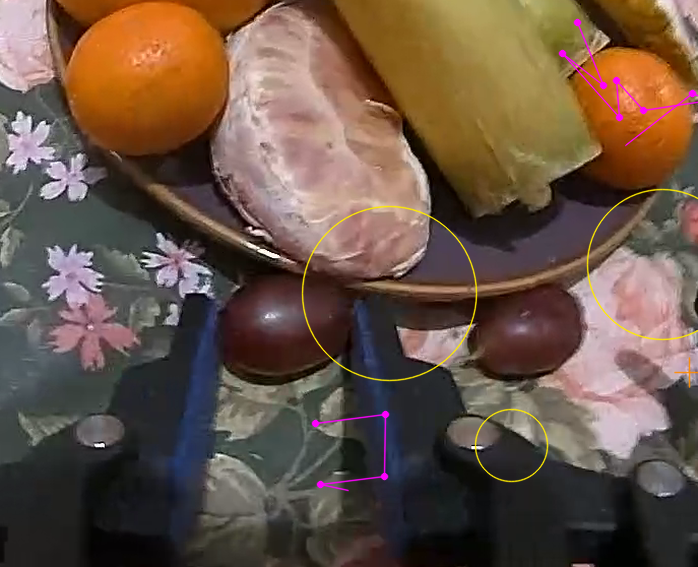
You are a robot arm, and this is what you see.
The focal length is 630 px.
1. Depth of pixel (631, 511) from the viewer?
About 7.2 centimetres from the camera.
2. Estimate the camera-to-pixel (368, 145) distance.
Roughly 12.9 centimetres.
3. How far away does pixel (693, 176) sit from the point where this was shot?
Looks like 17.7 centimetres.
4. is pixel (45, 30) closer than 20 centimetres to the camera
Yes.
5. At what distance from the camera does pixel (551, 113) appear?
It's roughly 12.3 centimetres from the lens.
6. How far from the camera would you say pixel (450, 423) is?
About 8.8 centimetres.
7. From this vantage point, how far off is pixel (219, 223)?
Roughly 12.3 centimetres from the viewpoint.
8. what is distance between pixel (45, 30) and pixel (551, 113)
roughly 13.3 centimetres
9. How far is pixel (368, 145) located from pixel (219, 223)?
Roughly 3.5 centimetres in a straight line.
